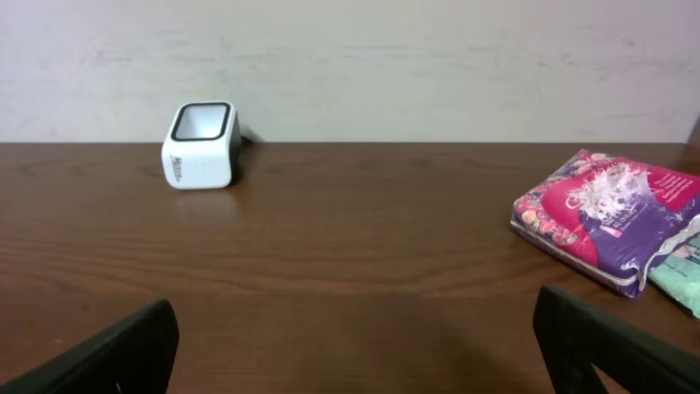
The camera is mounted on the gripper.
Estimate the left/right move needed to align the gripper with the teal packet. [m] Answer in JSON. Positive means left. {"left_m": -0.282}
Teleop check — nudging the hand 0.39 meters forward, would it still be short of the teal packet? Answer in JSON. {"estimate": false}
